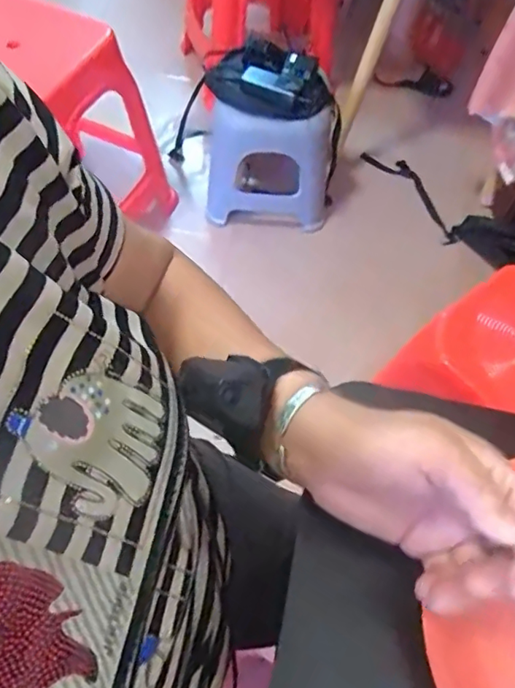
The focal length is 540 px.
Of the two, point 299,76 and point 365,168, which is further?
point 365,168

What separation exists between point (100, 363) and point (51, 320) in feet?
0.098

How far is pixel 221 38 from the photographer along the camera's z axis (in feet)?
4.554

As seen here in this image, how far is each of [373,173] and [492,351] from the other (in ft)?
3.210

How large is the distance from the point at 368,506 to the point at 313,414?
54 millimetres

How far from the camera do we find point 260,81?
1144 mm

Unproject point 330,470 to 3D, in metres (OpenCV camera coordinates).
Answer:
(0.037, 0.064, 0.275)

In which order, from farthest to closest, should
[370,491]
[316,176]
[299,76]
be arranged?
[316,176], [299,76], [370,491]

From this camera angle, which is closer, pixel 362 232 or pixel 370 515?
pixel 370 515

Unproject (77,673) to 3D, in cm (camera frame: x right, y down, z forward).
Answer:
(-7.0, 12.8, 21.1)

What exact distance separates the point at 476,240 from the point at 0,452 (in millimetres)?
1474

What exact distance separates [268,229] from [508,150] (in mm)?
888

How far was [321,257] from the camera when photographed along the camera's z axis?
73.58 inches

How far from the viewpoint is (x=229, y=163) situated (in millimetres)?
1289

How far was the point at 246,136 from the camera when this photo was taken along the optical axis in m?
1.215

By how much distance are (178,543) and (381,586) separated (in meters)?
0.302

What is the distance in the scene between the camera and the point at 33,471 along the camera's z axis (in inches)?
8.50

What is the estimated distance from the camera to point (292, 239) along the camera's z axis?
191.8 centimetres

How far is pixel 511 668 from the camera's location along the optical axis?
1.002ft

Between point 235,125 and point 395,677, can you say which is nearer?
point 395,677

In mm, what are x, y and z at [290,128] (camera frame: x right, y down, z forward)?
(71, -462, 1160)

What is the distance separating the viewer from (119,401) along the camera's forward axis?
251mm

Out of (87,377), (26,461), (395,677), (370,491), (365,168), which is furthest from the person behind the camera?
(365,168)
